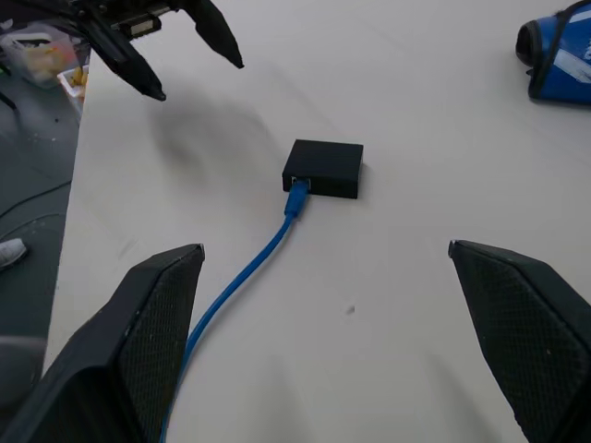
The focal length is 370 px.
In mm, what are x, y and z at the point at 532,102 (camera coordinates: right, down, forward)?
(219, -107, 330)

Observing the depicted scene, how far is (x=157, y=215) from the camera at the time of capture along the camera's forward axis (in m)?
0.262

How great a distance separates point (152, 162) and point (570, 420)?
303 mm

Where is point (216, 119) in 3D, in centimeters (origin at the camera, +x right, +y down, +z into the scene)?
(-7.0, -9.3, 33.7)

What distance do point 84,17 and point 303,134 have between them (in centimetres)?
17.6

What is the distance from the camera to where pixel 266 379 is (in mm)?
179

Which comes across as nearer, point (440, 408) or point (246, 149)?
point (440, 408)

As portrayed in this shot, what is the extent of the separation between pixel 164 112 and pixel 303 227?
0.201 metres

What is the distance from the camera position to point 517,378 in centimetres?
7.3

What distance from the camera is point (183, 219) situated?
0.256 metres

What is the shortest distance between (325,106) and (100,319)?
30.9cm

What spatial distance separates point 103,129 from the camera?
34.2cm

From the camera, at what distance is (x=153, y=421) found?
0.068 meters

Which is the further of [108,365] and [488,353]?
[488,353]

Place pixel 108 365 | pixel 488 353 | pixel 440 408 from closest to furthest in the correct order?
pixel 108 365 < pixel 488 353 < pixel 440 408

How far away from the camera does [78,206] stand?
27.4cm

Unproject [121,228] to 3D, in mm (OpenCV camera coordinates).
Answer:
(-121, 6, 257)

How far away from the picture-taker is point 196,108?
1.154 feet

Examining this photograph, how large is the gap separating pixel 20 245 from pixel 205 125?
1.019 m

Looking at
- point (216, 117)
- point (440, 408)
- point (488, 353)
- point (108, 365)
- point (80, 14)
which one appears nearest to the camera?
point (108, 365)

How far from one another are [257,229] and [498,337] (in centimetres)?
18.1

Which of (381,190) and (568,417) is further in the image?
(381,190)

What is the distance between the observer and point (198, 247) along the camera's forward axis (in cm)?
9.9
